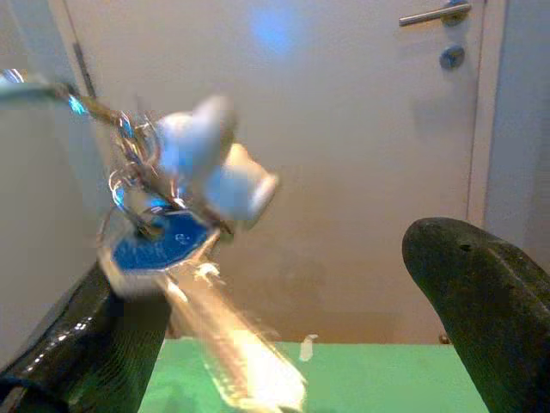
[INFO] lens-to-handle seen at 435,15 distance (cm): 65.2
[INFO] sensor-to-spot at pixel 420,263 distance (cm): 9.4
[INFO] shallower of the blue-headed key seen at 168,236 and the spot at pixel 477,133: blue-headed key seen at 168,236
